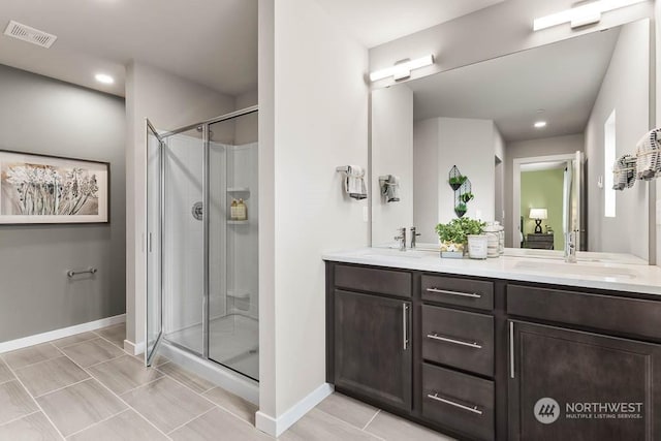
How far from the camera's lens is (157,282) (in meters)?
2.73

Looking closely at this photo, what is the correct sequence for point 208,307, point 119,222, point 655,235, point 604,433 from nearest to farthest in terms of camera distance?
point 604,433 < point 655,235 < point 208,307 < point 119,222

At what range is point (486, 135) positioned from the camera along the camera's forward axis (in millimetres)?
2252

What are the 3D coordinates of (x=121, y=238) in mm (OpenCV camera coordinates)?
(-2290, 192, 3467)

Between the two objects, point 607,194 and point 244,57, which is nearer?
point 607,194

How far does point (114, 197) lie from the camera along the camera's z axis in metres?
3.41

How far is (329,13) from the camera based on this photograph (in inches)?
83.8

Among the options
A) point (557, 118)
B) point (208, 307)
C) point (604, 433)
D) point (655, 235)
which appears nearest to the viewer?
point (604, 433)

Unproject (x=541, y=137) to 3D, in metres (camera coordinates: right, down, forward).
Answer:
(1.37, -0.53, 2.05)

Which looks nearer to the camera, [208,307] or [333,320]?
[333,320]

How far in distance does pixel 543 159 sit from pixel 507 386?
4.65 feet

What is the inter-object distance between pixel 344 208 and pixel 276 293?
86cm

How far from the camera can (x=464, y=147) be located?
2324mm

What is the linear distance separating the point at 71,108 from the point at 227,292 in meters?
2.44

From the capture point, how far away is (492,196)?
2215mm

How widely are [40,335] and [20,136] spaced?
1.81 meters

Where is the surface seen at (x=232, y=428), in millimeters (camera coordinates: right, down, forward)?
(-545, 1160, 1770)

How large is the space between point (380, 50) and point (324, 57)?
0.66 m

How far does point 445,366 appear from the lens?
1668 mm

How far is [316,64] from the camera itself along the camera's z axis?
2.04 metres

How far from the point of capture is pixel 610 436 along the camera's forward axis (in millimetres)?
1271

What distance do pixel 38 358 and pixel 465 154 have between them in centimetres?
378

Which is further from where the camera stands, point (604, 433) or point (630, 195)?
point (630, 195)
